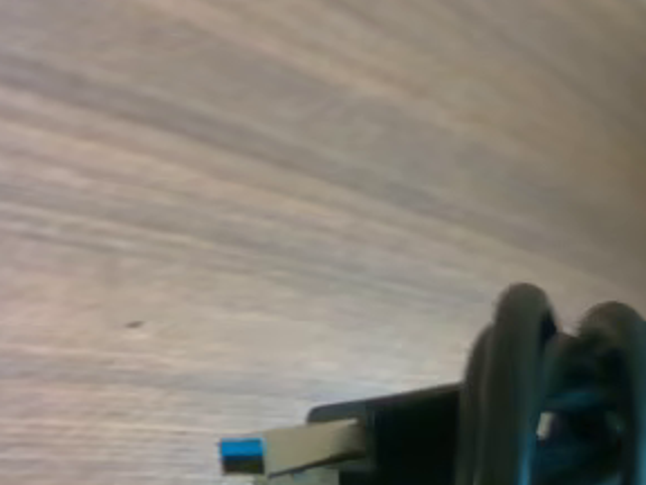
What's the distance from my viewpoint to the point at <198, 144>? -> Around 0.317m.
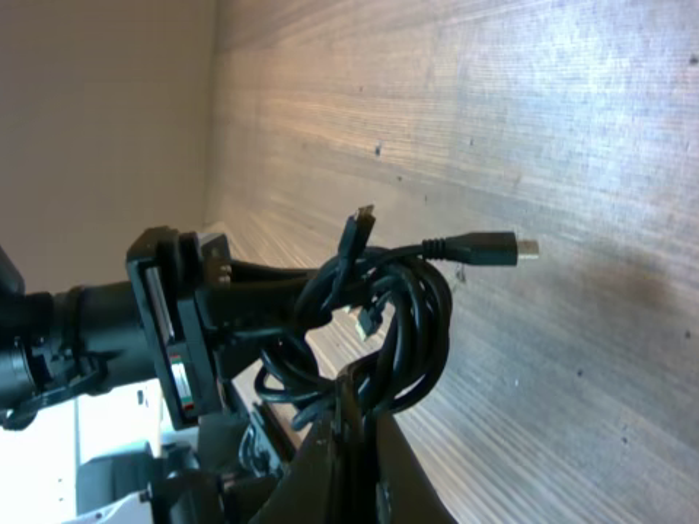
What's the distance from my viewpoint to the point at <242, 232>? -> Around 0.721m.
